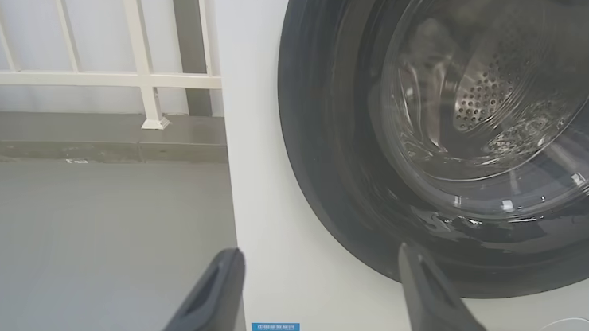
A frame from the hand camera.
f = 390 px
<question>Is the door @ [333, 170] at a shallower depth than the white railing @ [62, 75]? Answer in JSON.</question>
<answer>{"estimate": true}</answer>
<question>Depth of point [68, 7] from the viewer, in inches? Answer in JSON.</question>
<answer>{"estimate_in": 37.2}</answer>
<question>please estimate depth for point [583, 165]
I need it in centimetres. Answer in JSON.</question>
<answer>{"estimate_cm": 40.6}</answer>
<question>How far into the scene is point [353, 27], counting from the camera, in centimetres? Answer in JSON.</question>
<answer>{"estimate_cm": 32.6}</answer>
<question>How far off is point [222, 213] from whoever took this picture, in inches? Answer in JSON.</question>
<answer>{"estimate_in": 35.8}</answer>
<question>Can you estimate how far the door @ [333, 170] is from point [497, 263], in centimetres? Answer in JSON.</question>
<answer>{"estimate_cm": 22.1}</answer>
